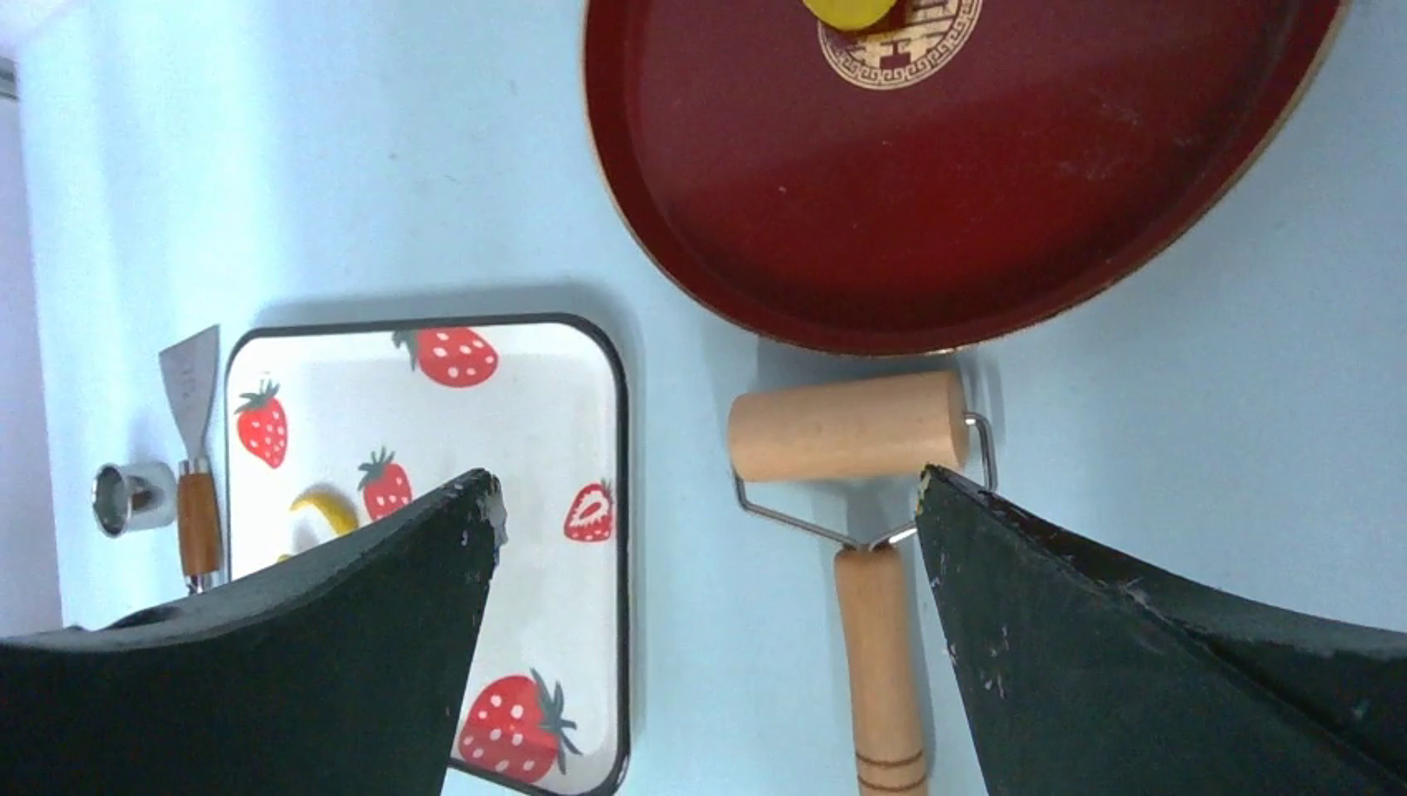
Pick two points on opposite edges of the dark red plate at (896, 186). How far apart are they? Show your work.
True size ≈ 25.5 cm
Edges: (606, 177), (1236, 177)
Apparent size = 1236 - 606 = 630 px
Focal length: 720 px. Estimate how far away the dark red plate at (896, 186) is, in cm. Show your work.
Depth = focal length * true size / apparent size = 720 * 25.5 / 630 = 29.1 cm
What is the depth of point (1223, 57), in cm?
24.8
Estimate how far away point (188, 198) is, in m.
0.562
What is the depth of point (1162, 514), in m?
0.265
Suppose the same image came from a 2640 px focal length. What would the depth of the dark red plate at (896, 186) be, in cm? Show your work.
Depth = focal length * true size / apparent size = 2640 * 25.5 / 630 = 106.9 cm
